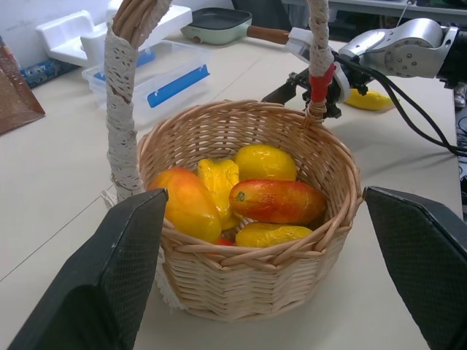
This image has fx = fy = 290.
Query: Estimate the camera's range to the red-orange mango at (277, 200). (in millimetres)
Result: 252 millimeters
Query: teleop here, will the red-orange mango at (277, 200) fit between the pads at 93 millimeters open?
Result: yes
